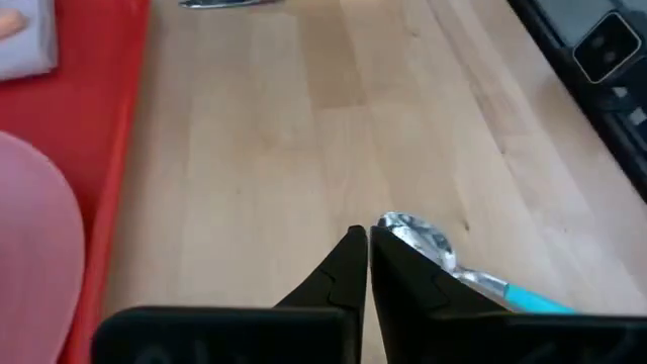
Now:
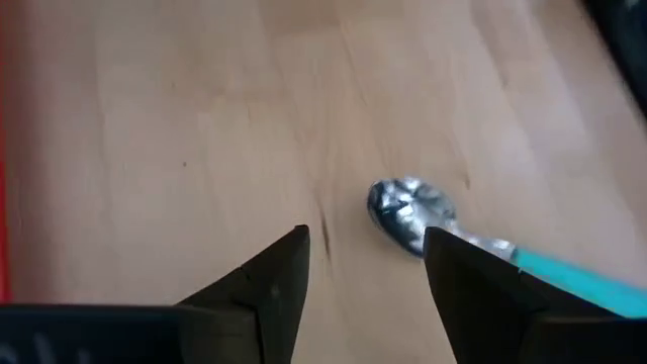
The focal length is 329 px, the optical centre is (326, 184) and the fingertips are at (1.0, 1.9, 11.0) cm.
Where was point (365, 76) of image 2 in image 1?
[384, 140]
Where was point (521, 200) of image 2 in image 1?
[516, 246]
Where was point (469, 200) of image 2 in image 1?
[468, 241]
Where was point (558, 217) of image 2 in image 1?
[552, 264]
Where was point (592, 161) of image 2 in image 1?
[588, 221]
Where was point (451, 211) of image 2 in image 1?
[446, 245]
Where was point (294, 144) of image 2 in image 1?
[323, 184]
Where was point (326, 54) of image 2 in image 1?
[355, 122]
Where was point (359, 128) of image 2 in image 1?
[375, 177]
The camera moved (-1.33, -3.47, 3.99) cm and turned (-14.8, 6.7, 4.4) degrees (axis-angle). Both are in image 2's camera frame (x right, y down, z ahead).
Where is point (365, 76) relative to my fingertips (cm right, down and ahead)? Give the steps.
Same point in image 1: (384, 140)
Lens distortion: small
With the camera's turn undone = (384, 140) rotated by (14.8, -6.7, -4.4) degrees = (340, 46)
Parallax in y = 46 - 76 = -30 px
Pixels from centre = 46 - 184 = -138 px
Depth = (focal length × move down - pixels from centre × move ahead) / parallax = (329 × (-3.47) - (-138) × 3.99) / (-30) = (-1141.63 - (-550.62)) / (-30) = -591.01 / (-30) = 19.7 cm
Right of the camera = (x - centre x) × depth / focal length = (365 - 326) × 19.7 / 329 = 2.3 cm
Down from the camera = (y - centre y) × depth / focal length = (76 - 184) × 19.7 / 329 = -6.5 cm
From the fingertips = (right, down, depth) - fingertips = (2.3, -6.5, 19.7) - (1.0, 1.9, 11.0) = (1.3, -8.4, 8.7) cm
Would closing now pinch that exact spot? no
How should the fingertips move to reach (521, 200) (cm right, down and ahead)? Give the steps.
Same point in image 1: (516, 246)
Lens distortion: small
With the camera's turn undone = (516, 246) rotated by (14.8, -6.7, -4.4) degrees = (467, 147)
Parallax in x = 467 - 521 = -54 px
Pixels from centre = 467 - 326 = 141 px
Depth = (focal length × move right - pixels from centre × move ahead) / parallax = (329 × (-1.33) - 141 × 3.99) / (-54) = (-437.57 - 562.59) / (-54) = -1000.16 / (-54) = 18.5 cm
Right of the camera = (x - centre x) × depth / focal length = (521 - 326) × 18.5 / 329 = 11.0 cm
Down from the camera = (y - centre y) × depth / focal length = (200 - 184) × 18.5 / 329 = 0.9 cm
From the fingertips = (right, down, depth) - fingertips = (11.0, 0.9, 18.5) - (1.0, 1.9, 11.0) = (10.0, -1.0, 7.5) cm
Would closing now pinch that exact spot? no
